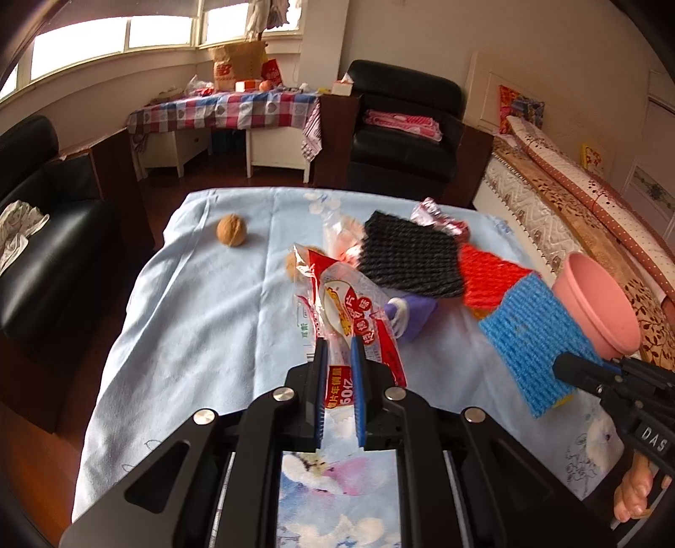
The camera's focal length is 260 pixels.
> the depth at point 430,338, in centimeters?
Roughly 22.1 cm from the viewpoint.
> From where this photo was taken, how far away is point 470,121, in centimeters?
Point 470,121 sits about 143.7 cm away.
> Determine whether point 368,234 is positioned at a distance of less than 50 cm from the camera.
Yes.
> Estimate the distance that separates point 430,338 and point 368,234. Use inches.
Somewhere around 4.3 in.
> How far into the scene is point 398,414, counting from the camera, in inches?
2.9 in or so.
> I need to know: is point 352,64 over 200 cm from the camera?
No.
